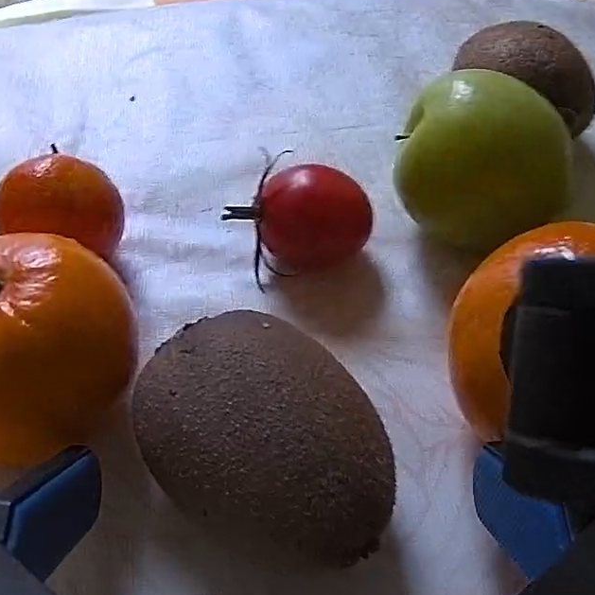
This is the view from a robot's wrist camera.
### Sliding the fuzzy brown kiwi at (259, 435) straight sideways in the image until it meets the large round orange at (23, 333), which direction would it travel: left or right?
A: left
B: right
A: left

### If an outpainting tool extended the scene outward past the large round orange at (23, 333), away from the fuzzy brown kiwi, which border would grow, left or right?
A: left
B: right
A: left

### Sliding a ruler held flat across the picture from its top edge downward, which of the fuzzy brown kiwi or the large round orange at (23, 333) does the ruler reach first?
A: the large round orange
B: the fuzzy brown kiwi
A: the large round orange

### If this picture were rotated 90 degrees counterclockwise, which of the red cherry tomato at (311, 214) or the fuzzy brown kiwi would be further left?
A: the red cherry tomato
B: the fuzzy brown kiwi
A: the red cherry tomato

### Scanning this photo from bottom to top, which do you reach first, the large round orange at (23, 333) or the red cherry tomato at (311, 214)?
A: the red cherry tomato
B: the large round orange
B: the large round orange

